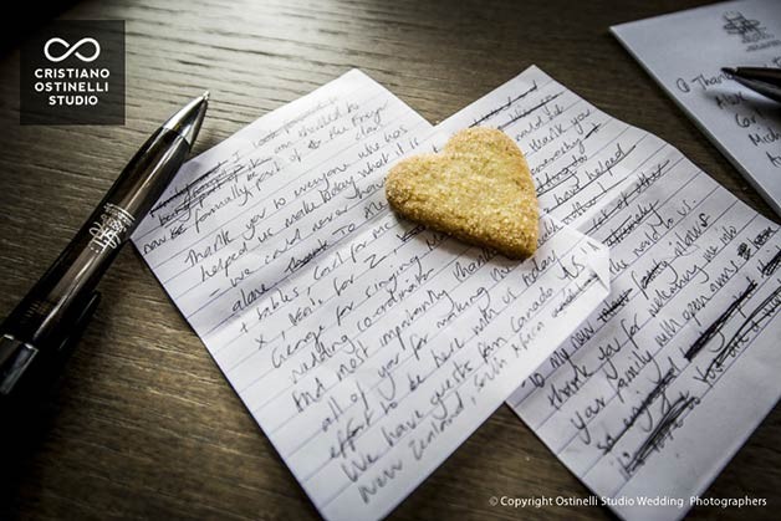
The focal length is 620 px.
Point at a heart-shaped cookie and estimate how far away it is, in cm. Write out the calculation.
Position in the image: (470, 192)
Endpoints: (392, 168), (539, 213)
Size in the image = √((539 - 392)² + (213 - 168)²) = 154 px
Real size ≈ 4.5 cm
Distance from the camera = focal length · real size / size in the image = 620 · 4.5 / 154 = 18.1 cm
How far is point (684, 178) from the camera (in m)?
0.194
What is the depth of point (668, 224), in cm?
18.5
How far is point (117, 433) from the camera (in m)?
0.154
